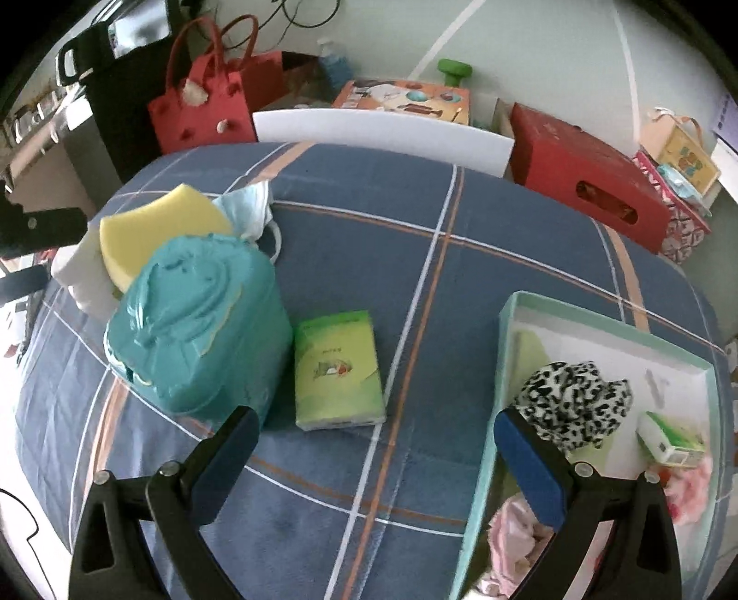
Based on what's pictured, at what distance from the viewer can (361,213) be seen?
243 mm

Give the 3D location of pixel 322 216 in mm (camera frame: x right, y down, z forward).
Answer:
(-46, -98, 240)

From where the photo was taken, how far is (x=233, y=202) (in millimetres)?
228

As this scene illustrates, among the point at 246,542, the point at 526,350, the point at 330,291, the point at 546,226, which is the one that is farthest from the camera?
the point at 546,226

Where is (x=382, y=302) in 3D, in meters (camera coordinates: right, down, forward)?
(0.006, -0.016, 0.196)

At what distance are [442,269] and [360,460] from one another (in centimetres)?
14.8

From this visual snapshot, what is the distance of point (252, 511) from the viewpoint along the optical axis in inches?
5.03

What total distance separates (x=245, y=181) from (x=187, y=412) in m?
0.29

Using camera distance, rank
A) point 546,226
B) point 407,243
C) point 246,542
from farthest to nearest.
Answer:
point 546,226, point 407,243, point 246,542

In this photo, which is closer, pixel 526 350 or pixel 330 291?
pixel 526 350

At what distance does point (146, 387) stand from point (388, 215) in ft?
0.74

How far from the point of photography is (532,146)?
322 mm

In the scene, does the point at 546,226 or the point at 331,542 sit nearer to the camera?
the point at 331,542

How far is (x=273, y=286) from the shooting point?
0.388ft

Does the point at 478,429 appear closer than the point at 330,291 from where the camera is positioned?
Yes

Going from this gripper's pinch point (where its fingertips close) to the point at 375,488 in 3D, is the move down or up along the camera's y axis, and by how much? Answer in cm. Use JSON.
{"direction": "down", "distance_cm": 5.3}

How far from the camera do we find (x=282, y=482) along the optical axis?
13.8cm

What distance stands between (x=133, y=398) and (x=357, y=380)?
17.8 cm

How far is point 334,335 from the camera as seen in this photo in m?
0.16

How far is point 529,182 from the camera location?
1.156ft

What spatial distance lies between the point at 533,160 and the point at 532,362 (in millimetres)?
349

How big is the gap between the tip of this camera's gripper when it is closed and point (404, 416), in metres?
0.04

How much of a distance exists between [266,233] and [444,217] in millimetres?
161

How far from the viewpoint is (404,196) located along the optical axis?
10.20 inches

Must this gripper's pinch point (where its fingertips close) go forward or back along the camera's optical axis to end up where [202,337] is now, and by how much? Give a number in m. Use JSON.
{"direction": "back", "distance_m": 0.038}

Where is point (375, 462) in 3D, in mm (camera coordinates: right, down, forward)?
(1, 76, 145)

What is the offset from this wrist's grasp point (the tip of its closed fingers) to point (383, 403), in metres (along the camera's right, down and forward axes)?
(0.004, 0.004, 0.013)
